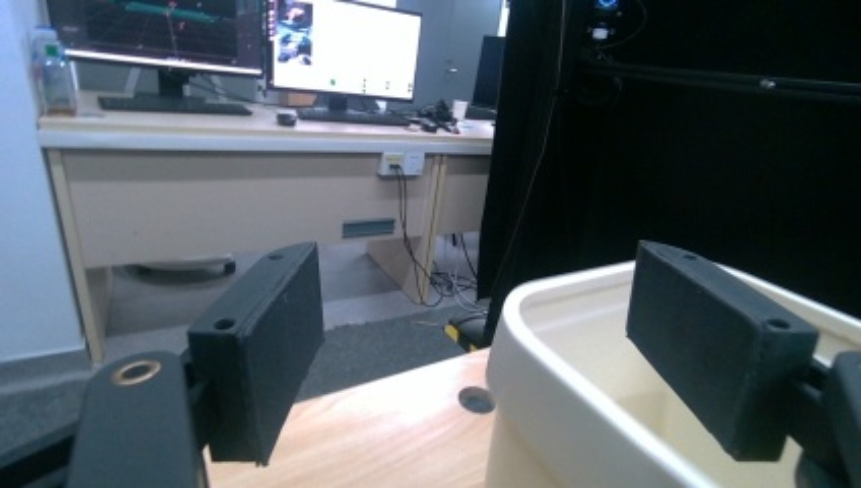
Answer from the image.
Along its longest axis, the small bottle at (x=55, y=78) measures 164 millimeters.
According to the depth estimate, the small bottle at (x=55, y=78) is 1106 millimeters from the camera.
